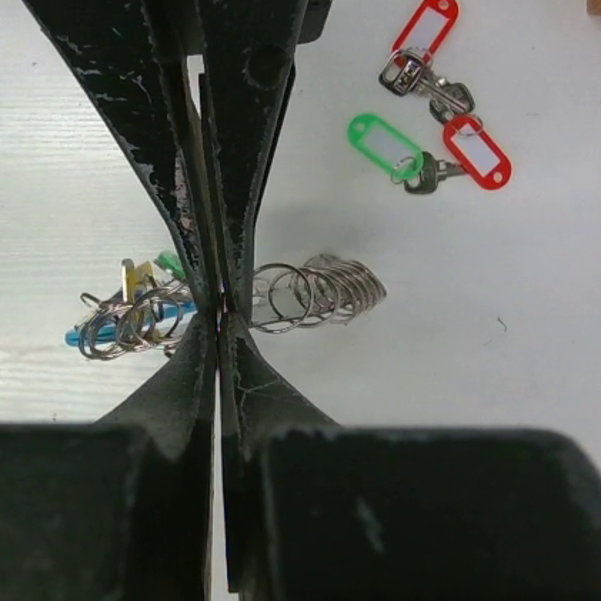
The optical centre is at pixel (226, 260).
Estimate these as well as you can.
(1) Determine the vector, in centimeters, from the camera's origin to the red tag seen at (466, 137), with components along x right, y down, z forward.
Solution: (13.7, -7.0, 31.8)
(2) With axes x right, y down, z forward, give the vector in centimeters that goes from the camera to the green tagged key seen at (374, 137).
Solution: (8.5, -7.1, 32.2)
